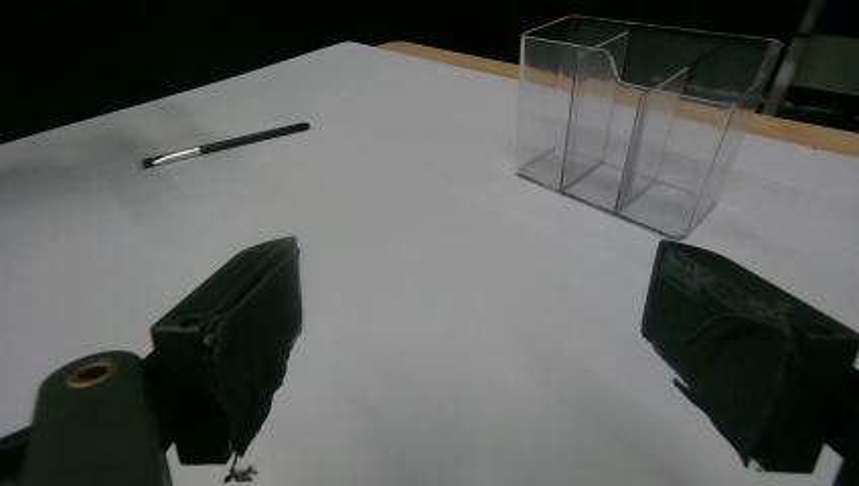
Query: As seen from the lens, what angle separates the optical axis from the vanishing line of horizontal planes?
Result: About 39°.
